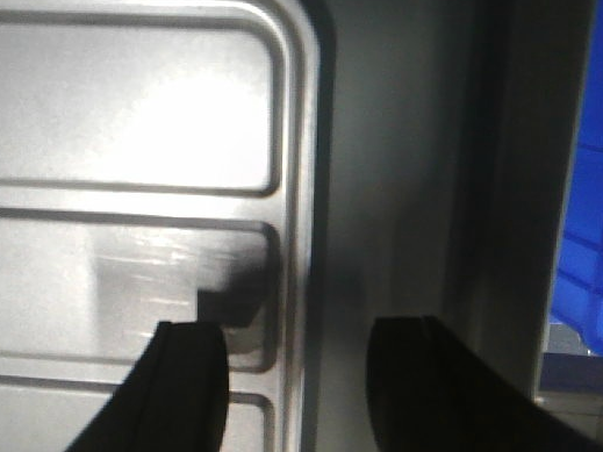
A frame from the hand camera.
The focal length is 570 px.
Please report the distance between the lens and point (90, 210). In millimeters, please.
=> 135 millimeters
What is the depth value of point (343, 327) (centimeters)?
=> 14.4 centimeters
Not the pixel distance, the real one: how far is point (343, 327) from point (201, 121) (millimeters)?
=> 61 millimeters
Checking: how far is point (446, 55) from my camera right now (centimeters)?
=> 12.3 centimeters
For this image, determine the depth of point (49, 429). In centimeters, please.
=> 15.5 centimeters
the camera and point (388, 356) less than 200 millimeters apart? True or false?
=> true
